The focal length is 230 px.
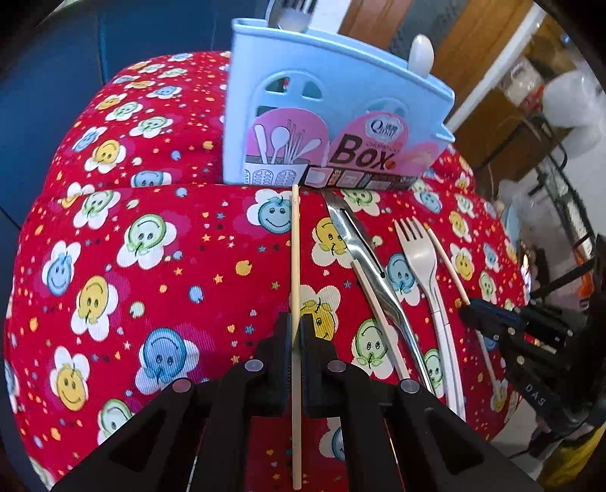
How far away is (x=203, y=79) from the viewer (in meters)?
0.211

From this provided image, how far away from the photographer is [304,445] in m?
0.098

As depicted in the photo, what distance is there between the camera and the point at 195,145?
0.568ft

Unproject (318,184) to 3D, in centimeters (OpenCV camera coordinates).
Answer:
(1.6, -5.8, 17.3)

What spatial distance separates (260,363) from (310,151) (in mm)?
126

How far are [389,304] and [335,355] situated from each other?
0.231ft

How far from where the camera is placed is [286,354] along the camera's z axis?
87mm

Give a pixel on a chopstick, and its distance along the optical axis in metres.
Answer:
(295, 265), 0.138 metres

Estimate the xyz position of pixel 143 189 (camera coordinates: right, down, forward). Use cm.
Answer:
(-11.1, -5.0, 13.7)

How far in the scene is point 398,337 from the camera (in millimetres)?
138

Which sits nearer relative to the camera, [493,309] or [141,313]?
[141,313]

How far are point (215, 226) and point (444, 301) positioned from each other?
0.179 m

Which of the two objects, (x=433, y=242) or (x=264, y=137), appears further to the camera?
(x=433, y=242)

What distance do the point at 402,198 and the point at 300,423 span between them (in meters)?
0.198

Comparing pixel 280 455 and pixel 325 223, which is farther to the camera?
pixel 325 223

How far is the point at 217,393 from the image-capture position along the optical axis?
0.200 ft

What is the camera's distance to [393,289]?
14.5 cm

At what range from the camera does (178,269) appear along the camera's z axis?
0.395ft
